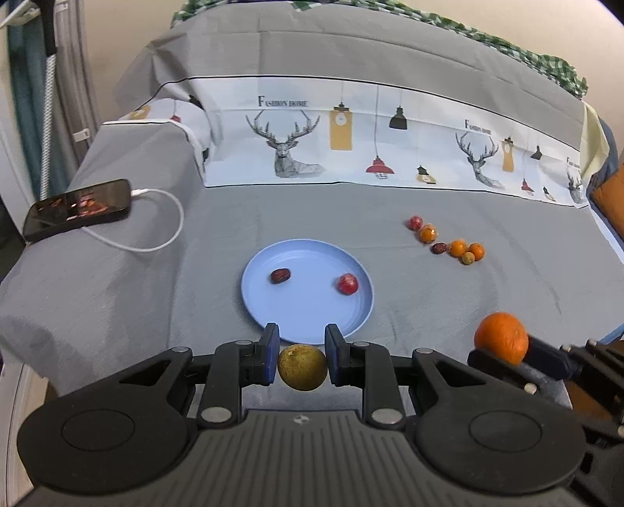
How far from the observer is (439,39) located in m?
0.58

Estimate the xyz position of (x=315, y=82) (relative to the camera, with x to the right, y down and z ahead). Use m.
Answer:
(0.029, -0.453, 0.643)

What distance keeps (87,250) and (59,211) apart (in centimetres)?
8.6

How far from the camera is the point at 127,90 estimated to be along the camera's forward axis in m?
0.59

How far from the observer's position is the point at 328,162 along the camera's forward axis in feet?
2.33

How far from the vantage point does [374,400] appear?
0.216 feet

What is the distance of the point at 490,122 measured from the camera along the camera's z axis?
0.72 meters

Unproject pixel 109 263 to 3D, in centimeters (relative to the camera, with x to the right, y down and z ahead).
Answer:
(-21.5, 0.4, 27.0)

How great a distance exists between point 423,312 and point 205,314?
34.1 centimetres

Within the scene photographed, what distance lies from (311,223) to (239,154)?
28.2cm

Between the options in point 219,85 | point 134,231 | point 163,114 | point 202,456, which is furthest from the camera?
point 219,85

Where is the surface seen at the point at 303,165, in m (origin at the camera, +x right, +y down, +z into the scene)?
(-0.002, -0.233, 0.695)

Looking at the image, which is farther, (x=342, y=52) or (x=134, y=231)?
(x=342, y=52)

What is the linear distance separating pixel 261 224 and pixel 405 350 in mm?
345

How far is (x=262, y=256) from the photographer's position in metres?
0.47

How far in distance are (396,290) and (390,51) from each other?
62.7 centimetres

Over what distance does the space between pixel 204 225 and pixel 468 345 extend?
0.52 metres

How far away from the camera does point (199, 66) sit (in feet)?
1.84

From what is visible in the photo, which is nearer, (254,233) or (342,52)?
(254,233)

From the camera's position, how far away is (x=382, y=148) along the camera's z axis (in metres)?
0.73

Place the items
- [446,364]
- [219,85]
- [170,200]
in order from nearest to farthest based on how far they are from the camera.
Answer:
1. [446,364]
2. [170,200]
3. [219,85]

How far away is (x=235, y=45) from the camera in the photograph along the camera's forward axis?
562 mm

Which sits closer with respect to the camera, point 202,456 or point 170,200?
point 202,456
